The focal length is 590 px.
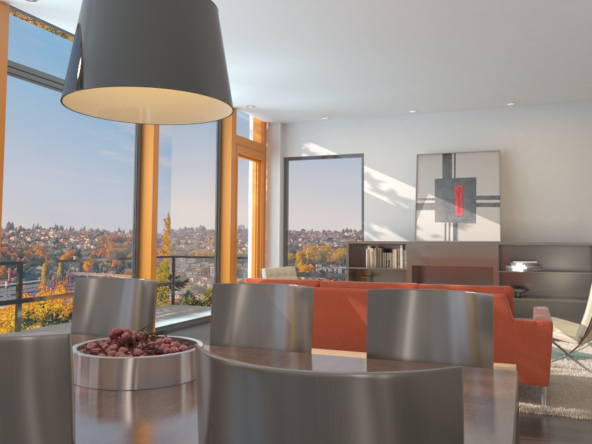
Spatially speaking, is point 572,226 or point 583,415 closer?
point 583,415

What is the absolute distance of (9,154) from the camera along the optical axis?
516cm

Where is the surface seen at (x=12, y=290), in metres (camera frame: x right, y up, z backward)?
(-2.52, -0.61, -5.20)

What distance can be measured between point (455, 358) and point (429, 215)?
661cm

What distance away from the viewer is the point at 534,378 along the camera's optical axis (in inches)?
159

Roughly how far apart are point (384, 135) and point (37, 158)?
5.48 meters

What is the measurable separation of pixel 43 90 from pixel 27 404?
501cm

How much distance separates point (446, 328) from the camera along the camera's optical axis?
7.58 ft

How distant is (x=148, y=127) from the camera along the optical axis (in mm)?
6876

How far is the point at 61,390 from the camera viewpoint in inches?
46.6

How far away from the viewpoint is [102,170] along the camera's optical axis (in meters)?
6.30

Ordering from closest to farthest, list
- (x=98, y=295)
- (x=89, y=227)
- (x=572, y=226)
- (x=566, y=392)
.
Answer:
1. (x=98, y=295)
2. (x=566, y=392)
3. (x=89, y=227)
4. (x=572, y=226)

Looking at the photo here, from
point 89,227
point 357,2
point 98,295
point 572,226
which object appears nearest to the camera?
point 98,295

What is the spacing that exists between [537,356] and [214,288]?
2509 millimetres

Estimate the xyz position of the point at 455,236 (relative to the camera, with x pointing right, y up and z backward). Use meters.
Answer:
(2.31, -0.20, -8.51)

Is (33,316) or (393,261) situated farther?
(393,261)

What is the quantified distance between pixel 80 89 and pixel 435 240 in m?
7.41

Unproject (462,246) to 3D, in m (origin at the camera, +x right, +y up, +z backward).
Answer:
(2.31, -0.34, -8.16)

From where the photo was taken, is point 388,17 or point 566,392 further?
point 388,17

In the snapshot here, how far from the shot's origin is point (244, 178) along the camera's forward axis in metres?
9.29

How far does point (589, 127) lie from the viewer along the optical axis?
8.24 meters

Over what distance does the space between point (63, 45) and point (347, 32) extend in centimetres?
281

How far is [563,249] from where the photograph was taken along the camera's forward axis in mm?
8172
